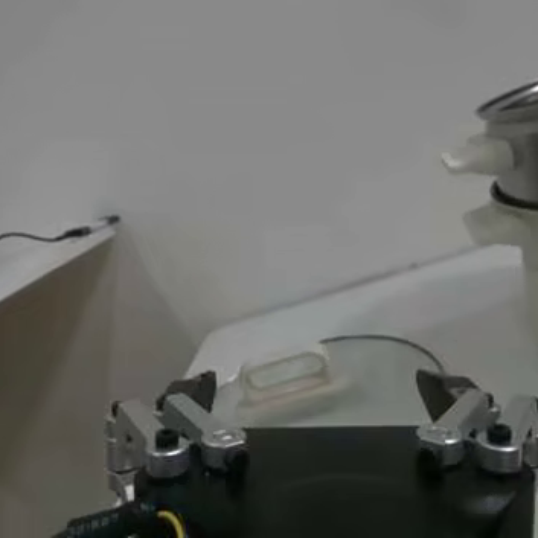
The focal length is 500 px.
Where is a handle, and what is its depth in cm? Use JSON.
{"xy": [485, 154], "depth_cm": 37.0}
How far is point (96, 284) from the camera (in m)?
0.800
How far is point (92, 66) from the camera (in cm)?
70.5
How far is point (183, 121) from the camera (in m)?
0.717
